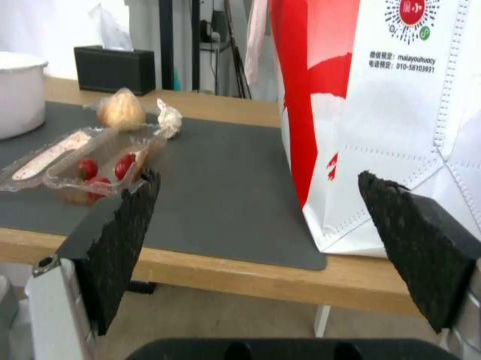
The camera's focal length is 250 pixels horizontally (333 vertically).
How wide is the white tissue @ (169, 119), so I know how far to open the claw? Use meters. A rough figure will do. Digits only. 0.05
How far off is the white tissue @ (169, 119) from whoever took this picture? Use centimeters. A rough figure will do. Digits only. 52
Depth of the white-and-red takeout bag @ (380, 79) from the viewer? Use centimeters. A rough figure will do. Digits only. 23
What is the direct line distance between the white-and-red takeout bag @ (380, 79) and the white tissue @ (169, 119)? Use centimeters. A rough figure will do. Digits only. 40
